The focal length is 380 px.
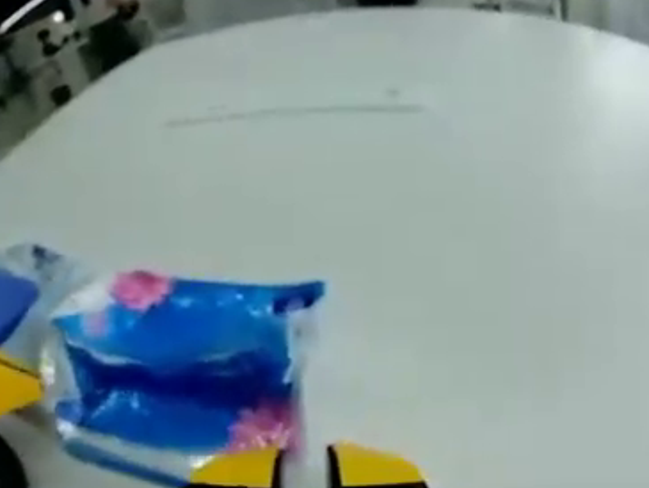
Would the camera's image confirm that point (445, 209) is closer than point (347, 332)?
No

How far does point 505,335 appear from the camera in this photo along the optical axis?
153mm

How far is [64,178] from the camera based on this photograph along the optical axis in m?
0.355

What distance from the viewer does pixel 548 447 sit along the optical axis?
0.113 metres

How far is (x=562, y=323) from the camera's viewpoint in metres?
0.152

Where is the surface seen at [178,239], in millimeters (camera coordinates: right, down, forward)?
(-95, -4, 235)

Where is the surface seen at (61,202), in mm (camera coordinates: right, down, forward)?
(-264, -49, 313)

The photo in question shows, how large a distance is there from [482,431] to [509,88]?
354mm

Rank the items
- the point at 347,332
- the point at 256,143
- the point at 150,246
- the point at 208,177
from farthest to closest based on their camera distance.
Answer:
the point at 256,143, the point at 208,177, the point at 150,246, the point at 347,332

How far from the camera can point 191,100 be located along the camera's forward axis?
43.8 cm

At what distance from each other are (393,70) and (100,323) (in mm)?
394

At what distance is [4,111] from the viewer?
3.076 metres

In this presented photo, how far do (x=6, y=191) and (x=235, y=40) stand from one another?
533 millimetres

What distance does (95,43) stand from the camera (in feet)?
8.427

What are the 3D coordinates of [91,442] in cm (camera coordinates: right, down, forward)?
(-10.6, 9.0, 13.1)

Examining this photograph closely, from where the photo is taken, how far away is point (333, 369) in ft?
0.508

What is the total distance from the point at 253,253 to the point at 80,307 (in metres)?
0.102

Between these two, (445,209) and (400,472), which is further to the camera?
(445,209)

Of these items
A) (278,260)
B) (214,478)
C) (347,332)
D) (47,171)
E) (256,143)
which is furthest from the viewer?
(47,171)

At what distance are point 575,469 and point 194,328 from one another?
0.185 meters

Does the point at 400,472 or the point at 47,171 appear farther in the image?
the point at 47,171

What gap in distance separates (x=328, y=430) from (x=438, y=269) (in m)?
0.097

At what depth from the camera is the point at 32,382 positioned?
117 mm
